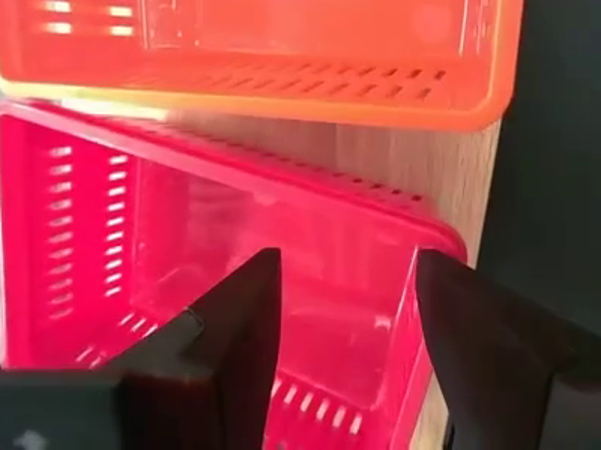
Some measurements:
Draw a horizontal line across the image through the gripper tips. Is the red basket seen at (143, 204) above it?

yes

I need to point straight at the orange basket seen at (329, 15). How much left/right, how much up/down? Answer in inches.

left: 0.1 in, up: 2.1 in

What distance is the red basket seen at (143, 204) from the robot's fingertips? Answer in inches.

6.2 in

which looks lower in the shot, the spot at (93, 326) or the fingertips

the spot at (93, 326)

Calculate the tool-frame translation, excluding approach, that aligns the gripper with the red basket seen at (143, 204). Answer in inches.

left: 3.5 in, down: 1.4 in

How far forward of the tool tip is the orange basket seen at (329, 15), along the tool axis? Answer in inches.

3.9 in

